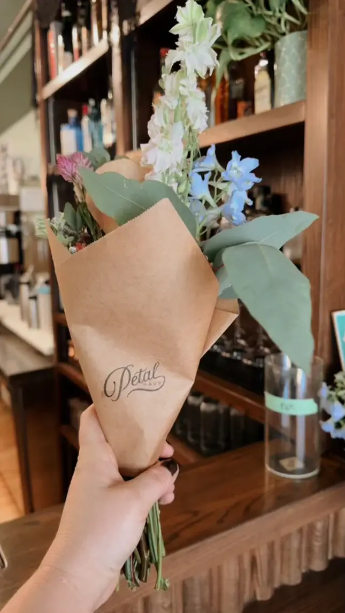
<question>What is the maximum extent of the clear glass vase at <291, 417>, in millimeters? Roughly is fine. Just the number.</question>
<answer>203</answer>
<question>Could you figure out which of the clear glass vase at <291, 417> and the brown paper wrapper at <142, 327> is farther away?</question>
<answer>clear glass vase</answer>
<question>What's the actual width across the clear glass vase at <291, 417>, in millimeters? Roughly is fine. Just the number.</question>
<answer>88</answer>
